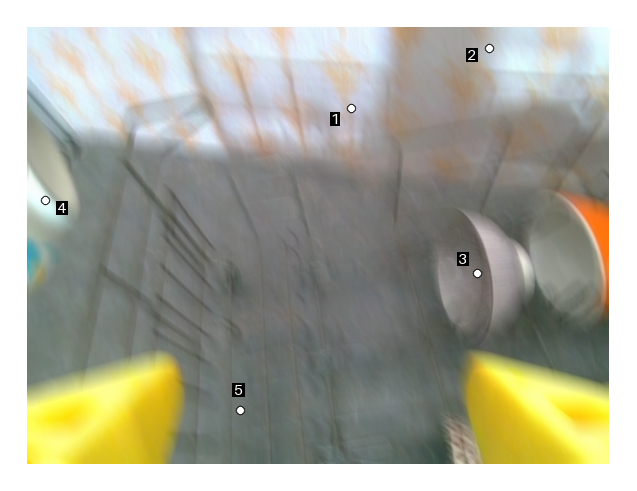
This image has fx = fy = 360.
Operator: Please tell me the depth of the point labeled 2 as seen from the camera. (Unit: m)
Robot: About 0.355 m
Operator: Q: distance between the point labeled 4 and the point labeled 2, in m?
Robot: About 0.395 m
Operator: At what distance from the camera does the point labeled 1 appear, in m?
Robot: About 0.464 m
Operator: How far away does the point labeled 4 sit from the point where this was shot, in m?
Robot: About 0.144 m
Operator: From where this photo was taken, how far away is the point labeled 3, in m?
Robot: About 0.378 m
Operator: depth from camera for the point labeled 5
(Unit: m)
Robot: About 0.385 m
